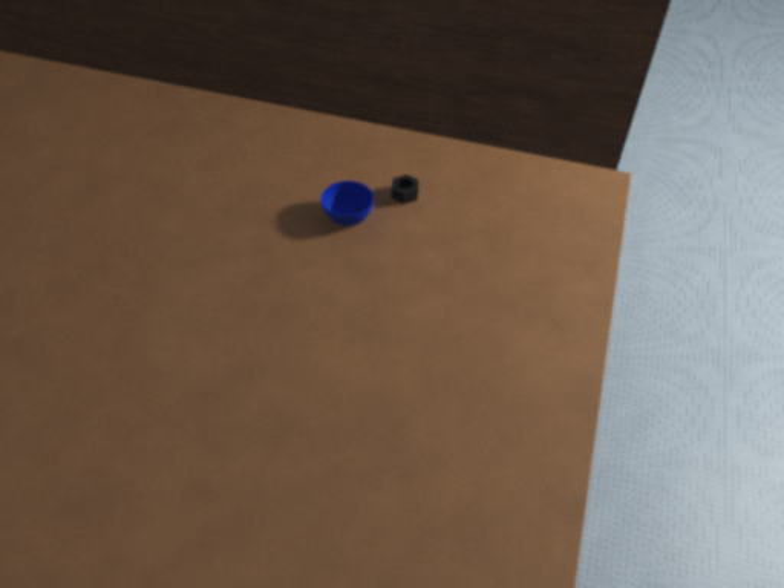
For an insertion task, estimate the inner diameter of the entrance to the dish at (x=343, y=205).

About 7 cm

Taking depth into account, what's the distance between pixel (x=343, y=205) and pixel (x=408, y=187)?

About 10 cm

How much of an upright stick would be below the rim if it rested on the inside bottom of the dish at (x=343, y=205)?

About 3 cm

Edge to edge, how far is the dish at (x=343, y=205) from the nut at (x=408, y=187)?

About 3 cm

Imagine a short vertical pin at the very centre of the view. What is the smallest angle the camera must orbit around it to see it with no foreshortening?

About 49 degrees

